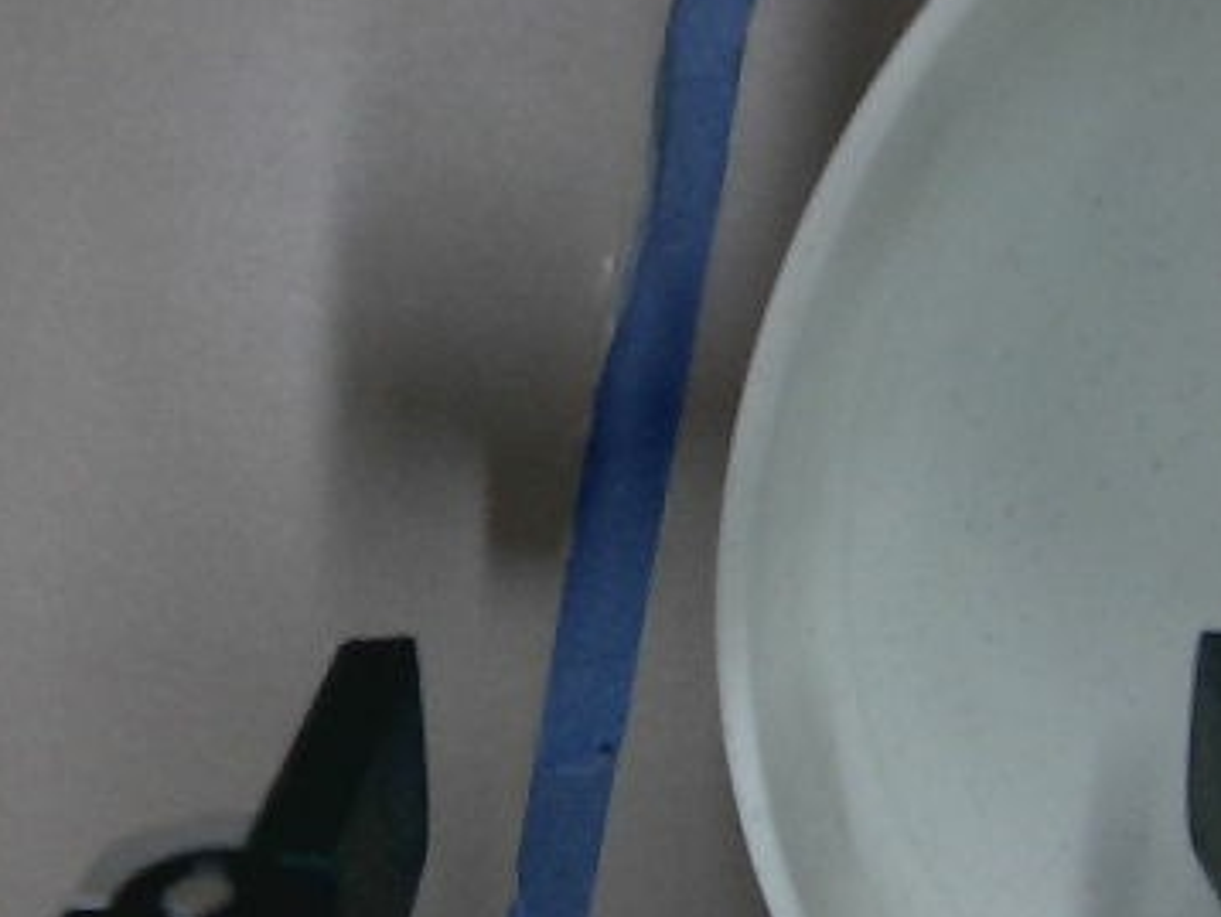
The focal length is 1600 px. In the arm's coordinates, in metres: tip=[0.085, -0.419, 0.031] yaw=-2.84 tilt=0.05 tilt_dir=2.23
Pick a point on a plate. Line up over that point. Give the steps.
Plate: at (1123, 369)
Going straight down, the gripper lands at: (793, 602)
Error right in the picture ≈ 0.038 m
Error up in the picture ≈ 0.025 m
Picture right, in the arm's axes = (cos(yaw), sin(yaw)) = (cos(-2.84), sin(-2.84)) = (-0.955, -0.297)
Picture up, in the arm's axes = (-sin(yaw), cos(yaw)) = (0.297, -0.955)
Move = error right * picture right + error up * picture up = 0.038 * (-0.955, -0.297) + 0.025 * (0.297, -0.955) = (-0.029, -0.035) m
New position = tip + move = (0.085, -0.419) + (-0.029, -0.035) = (0.056, -0.454) m
Distance to move = sqrt((-0.029)^2 + (-0.035)^2) = 0.045 m
Lined up to begin with (within 0.02 m)? 0.045 >= 0.02, so no
